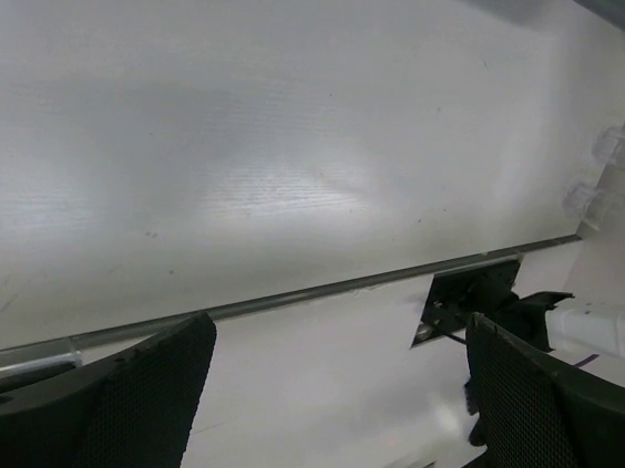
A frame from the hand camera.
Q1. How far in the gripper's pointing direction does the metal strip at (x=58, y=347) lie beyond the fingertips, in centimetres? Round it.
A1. 9 centimetres

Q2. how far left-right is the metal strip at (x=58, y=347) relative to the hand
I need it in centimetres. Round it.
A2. 23 centimetres to the left

